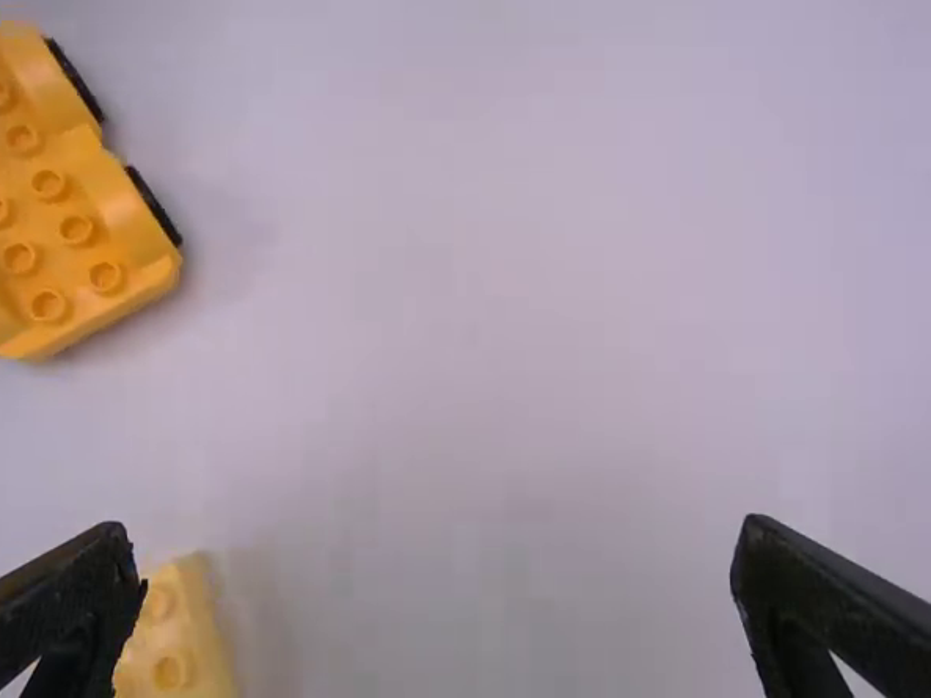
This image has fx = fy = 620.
(1) Distance from the jaw tips to the block near (175, 654) along the approach axis?
A) 0.050 m
B) 0.016 m
C) 0.028 m
D) 0.009 m
Solution: C) 0.028 m
(2) How far to the left or right of where the gripper is pointing is the block near (175, 654)?
A) left: 0.063 m
B) right: 0.063 m
Solution: A) left: 0.063 m
(3) Please report the up or down distance, in the wrist camera image, between the gripper's pointing line and the block near (175, 654).
A) down: 0.063 m
B) up: 0.063 m
Solution: A) down: 0.063 m
